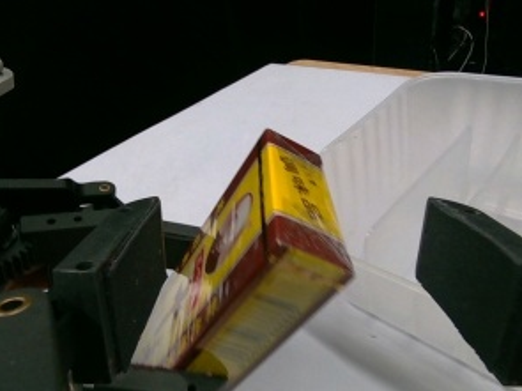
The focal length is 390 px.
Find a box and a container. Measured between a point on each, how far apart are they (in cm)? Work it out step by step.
Box: at (268, 264), depth ≈ 8.8 cm
Container: at (512, 145), depth ≈ 22.2 cm
Difference across the image ≈ 15.4 cm
Depth difference = 22.2 − 8.8 = 13.4 cm
Distance = √(difference across the image² + depth difference²) = √(15.4² + 13.4²) = 20.4 cm
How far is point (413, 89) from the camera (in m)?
0.25
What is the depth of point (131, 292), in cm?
7.5
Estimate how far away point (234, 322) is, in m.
0.10
